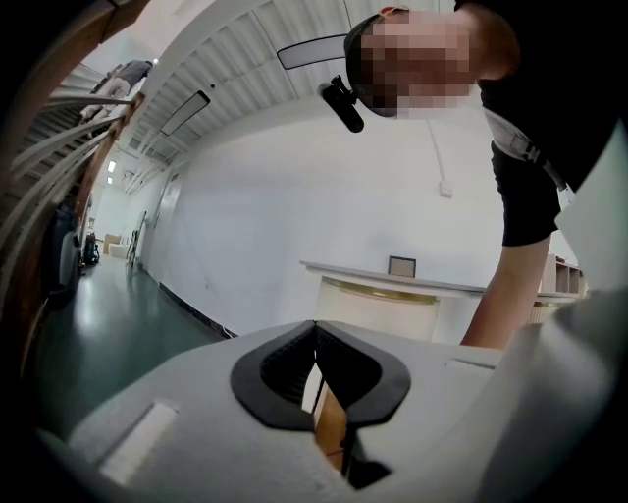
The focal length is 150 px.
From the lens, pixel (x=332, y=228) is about 1.0 m away.
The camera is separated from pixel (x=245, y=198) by 1.3 m.
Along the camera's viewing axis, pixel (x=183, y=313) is 1.3 m out.
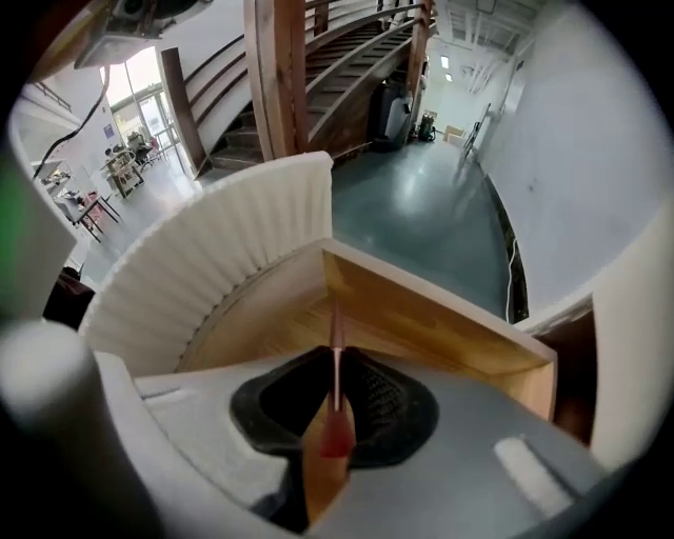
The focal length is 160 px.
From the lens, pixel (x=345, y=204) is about 1.0 m away.
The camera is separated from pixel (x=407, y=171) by 1.3 m.
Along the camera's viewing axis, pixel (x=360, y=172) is 1.2 m out.
